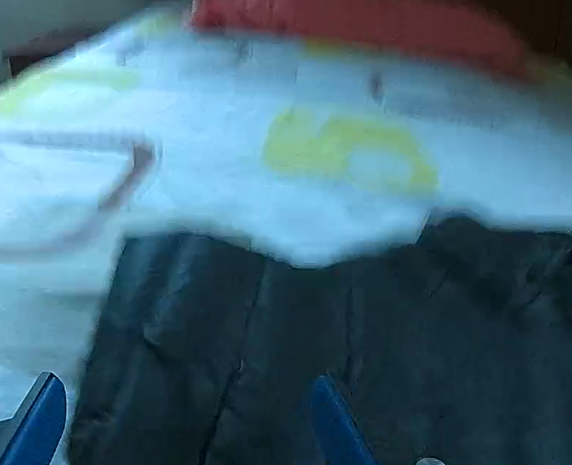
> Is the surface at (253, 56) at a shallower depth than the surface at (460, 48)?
Yes
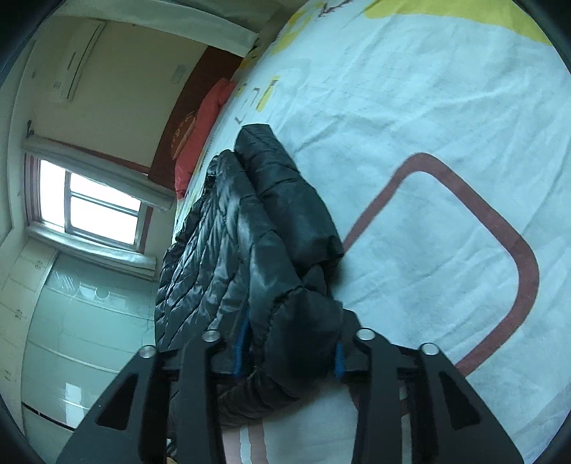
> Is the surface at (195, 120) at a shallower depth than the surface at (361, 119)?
No
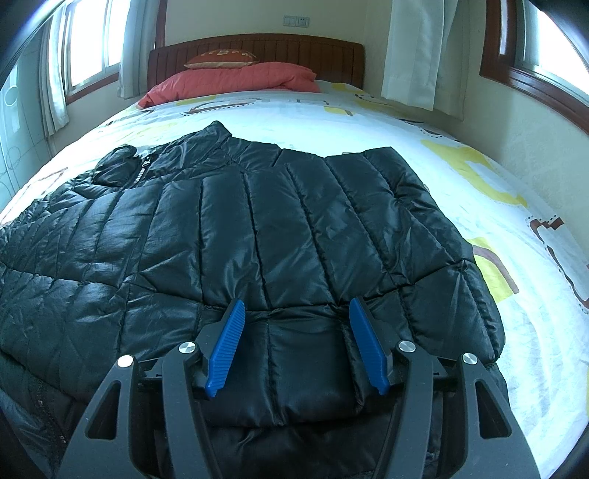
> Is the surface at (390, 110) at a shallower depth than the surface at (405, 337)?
No
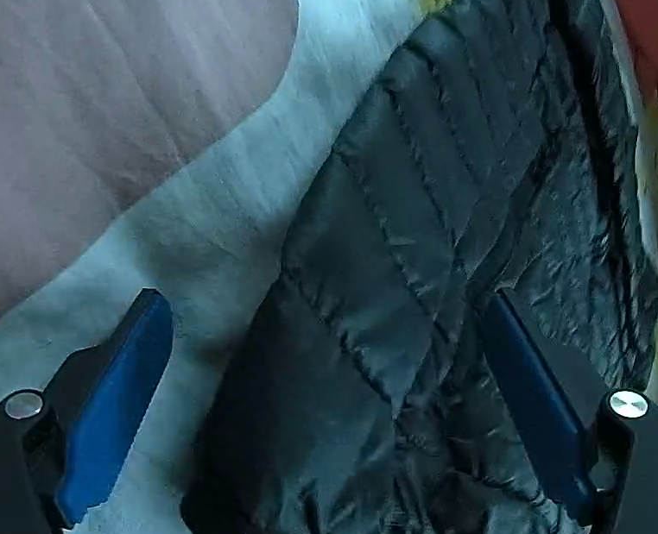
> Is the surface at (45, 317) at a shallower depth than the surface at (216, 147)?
Yes
